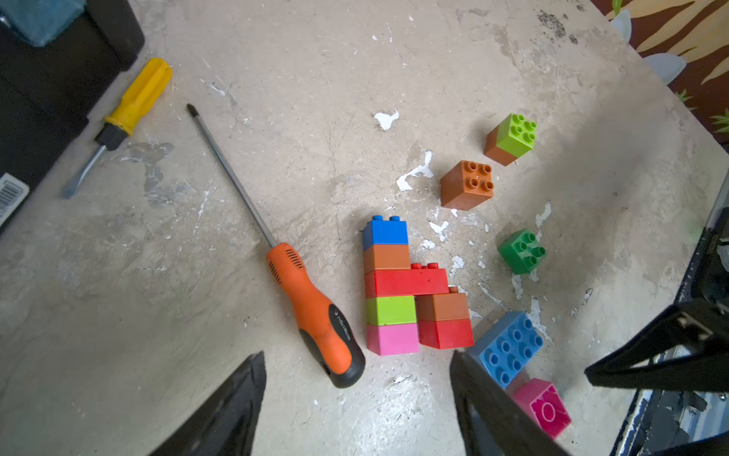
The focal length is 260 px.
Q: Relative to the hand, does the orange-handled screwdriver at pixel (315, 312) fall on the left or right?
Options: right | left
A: left
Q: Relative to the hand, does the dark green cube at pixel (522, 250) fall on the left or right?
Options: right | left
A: right
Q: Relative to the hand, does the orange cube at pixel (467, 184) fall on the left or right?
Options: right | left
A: right
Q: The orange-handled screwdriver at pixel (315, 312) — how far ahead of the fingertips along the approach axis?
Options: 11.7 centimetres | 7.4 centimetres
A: 7.4 centimetres
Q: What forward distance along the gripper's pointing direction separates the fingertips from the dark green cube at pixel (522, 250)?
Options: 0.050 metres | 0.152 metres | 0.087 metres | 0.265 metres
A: 0.152 metres
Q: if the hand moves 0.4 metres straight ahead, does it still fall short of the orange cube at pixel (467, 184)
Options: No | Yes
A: No
